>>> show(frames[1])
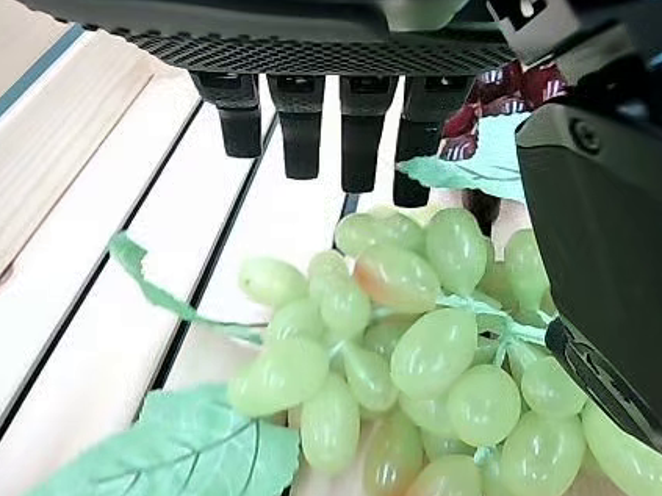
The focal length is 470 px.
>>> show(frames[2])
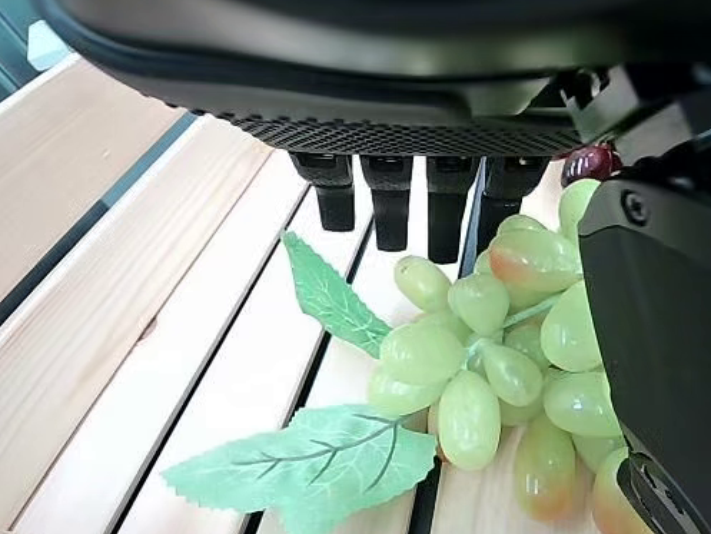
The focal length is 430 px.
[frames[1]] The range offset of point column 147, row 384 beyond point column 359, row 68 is 14.9 cm.
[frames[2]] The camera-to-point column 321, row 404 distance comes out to 20.6 cm.
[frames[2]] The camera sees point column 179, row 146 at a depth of 34.1 cm.
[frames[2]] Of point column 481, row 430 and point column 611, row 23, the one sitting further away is point column 481, row 430.
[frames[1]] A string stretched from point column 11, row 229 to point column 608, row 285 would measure 33.4 cm.
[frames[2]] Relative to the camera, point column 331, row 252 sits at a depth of 27.3 cm.
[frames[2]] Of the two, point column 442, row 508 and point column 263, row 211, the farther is point column 263, row 211.
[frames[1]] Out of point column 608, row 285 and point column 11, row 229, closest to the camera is point column 608, row 285.
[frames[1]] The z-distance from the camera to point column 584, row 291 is 7.7 cm.
